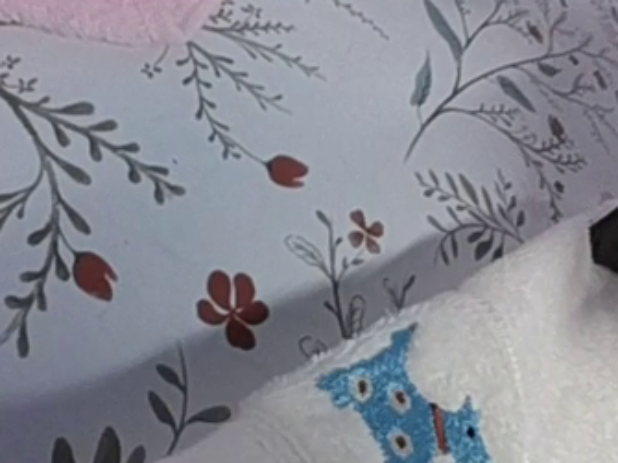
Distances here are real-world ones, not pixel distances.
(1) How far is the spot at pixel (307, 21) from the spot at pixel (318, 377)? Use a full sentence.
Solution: Going straight from the spot at pixel (307, 21) to the spot at pixel (318, 377) covers 109 millimetres.
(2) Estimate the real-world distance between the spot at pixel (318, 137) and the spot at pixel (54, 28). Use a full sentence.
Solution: In the real scene, the spot at pixel (318, 137) and the spot at pixel (54, 28) are separated by 73 millimetres, point to point.
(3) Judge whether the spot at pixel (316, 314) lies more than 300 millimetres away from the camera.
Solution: nope
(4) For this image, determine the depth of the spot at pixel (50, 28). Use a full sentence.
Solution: The distance from the camera to the spot at pixel (50, 28) comes out to 129 millimetres.
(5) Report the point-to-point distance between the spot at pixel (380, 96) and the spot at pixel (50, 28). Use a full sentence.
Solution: The spot at pixel (50, 28) lies at a distance from the spot at pixel (380, 96) of about 98 millimetres.
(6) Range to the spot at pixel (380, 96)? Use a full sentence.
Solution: The depth at the spot at pixel (380, 96) is 186 millimetres.
